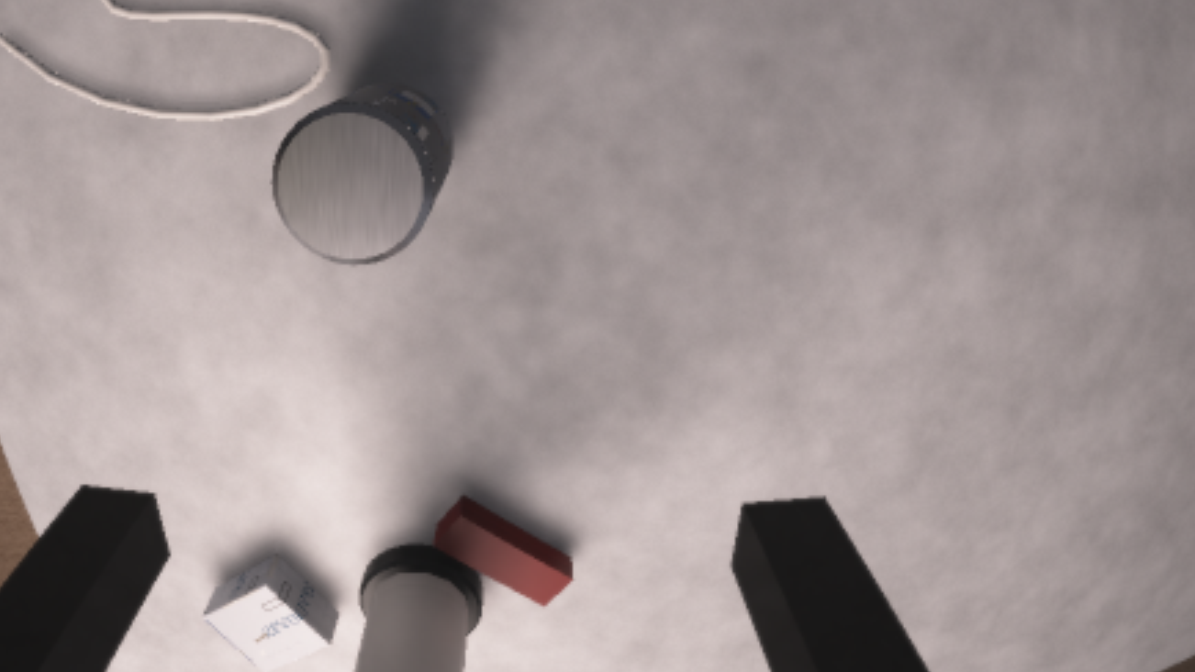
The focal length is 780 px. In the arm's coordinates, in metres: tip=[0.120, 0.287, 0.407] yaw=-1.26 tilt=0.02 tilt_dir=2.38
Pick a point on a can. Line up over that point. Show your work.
Can: pixel (362, 172)
Where the gripper would land: (500, 150)
Error right in the image ≈ -0.057 m
Error up in the image ≈ 0.009 m, ignoring height (the point only appears below the landing spot because of the viewpoint)
Image right, in the arm's axes = (cos(yaw), sin(yaw)) = (cos(-1.26), sin(-1.26)) = (0.306, -0.952)
Image up, in the arm's axes = (-sin(yaw), cos(yaw)) = (0.952, 0.306)
Move = error right * image right + error up * image up = -0.057 * (0.306, -0.952) + 0.009 * (0.952, 0.306) = (-0.009, 0.057) m
Target = tip + move = (0.120, 0.287) + (-0.009, 0.057) = (0.111, 0.344) m
Distance to move = sqrt((-0.009)^2 + 0.057^2) = 0.058 m
Lined up before moving (within 0.02 m)? 0.058 >= 0.02, so no
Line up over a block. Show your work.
Block: pixel (502, 552)
Where the gripper would land: (500, 150)
Error right in the image ≈ 0.002 m
Error up in the image ≈ -0.262 m
Image right, in the arm's axes = (cos(yaw), sin(yaw)) = (cos(-1.26), sin(-1.26)) = (0.306, -0.952)
Image up, in the arm's axes = (-sin(yaw), cos(yaw)) = (0.952, 0.306)
Move = error right * image right + error up * image up = 0.002 * (0.306, -0.952) + (-0.262) * (0.952, 0.306) = (-0.249, -0.082) m
Target = tip + move = (0.120, 0.287) + (-0.249, -0.082) = (-0.129, 0.205) m
Distance to move = sqrt((-0.249)^2 + (-0.082)^2) = 0.262 m
Lined up before moving (within 0.02 m)? 0.262 >= 0.02, so no
